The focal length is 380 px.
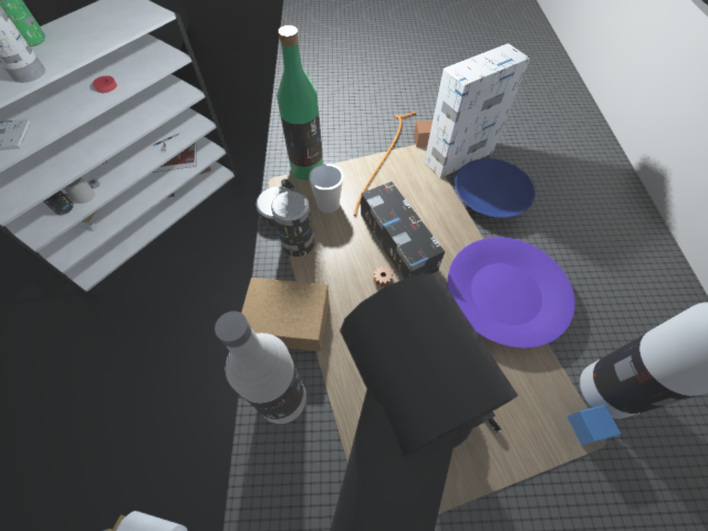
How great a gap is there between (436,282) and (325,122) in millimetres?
807

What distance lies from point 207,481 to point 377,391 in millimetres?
1246

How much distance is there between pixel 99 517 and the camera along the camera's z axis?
1.17m

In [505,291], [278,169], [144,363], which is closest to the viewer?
[505,291]

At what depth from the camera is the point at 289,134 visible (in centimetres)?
75.9

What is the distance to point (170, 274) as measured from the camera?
5.278ft

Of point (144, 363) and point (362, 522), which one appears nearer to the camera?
point (362, 522)

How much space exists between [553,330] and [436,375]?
1.731 ft

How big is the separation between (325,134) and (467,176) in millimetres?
355

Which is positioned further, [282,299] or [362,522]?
[282,299]

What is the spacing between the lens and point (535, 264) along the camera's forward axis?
0.73 meters

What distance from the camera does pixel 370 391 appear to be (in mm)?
249

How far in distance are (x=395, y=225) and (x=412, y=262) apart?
8.5 centimetres

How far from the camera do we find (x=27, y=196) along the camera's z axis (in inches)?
49.02

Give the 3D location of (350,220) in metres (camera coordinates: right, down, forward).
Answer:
(-0.008, -0.093, 0.800)

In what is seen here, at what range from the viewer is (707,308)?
0.43 m

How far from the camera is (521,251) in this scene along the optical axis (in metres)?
0.74

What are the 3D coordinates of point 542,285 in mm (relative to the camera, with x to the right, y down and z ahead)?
(349, 38, 712)

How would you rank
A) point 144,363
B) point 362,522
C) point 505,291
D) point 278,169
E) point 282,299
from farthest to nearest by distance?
1. point 144,363
2. point 278,169
3. point 505,291
4. point 282,299
5. point 362,522

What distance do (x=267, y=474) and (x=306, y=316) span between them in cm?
23.5

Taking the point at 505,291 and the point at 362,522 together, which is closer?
the point at 362,522

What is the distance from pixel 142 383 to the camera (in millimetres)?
1376

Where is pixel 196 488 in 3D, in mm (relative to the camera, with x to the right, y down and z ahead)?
(-495, 700, 1206)
